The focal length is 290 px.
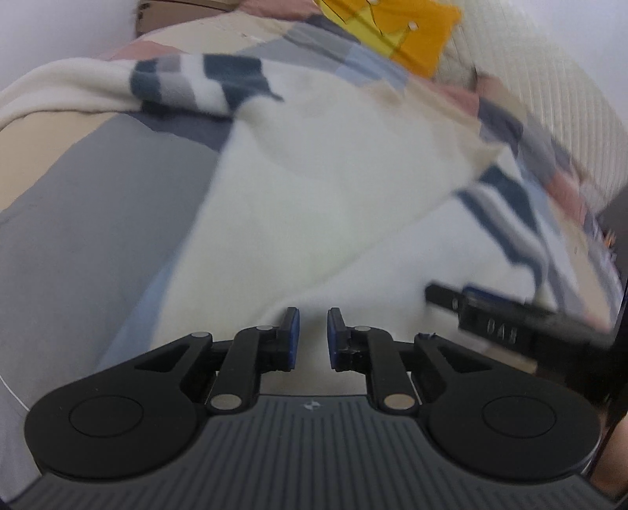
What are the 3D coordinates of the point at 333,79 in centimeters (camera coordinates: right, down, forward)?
(2.9, -27.6, 42.9)

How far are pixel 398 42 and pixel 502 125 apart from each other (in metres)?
0.420

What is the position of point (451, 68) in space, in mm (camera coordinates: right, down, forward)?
(516, -682, 880)

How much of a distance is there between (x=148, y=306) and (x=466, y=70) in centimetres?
121.2

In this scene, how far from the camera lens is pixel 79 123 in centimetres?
22.8

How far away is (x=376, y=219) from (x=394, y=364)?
0.215 meters

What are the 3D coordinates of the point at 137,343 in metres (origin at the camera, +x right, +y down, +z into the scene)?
(-0.114, 0.062, 0.157)

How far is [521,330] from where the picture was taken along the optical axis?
0.147 metres

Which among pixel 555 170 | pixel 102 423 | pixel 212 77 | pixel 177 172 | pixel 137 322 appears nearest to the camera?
pixel 102 423

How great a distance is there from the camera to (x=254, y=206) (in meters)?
0.221

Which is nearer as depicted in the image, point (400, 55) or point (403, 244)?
point (403, 244)

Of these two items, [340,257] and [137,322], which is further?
[340,257]

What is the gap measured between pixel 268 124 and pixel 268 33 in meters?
0.505

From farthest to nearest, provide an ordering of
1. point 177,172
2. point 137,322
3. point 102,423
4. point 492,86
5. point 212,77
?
1. point 492,86
2. point 212,77
3. point 177,172
4. point 137,322
5. point 102,423

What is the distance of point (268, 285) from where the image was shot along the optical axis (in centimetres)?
18.9

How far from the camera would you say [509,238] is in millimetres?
310

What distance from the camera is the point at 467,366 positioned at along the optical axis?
0.249ft

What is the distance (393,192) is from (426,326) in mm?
162

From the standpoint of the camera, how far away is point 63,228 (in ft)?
0.556

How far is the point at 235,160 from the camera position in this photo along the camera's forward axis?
239 millimetres

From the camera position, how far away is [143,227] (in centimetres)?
20.1

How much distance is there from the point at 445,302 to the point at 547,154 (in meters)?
0.907

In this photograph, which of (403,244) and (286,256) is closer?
(286,256)
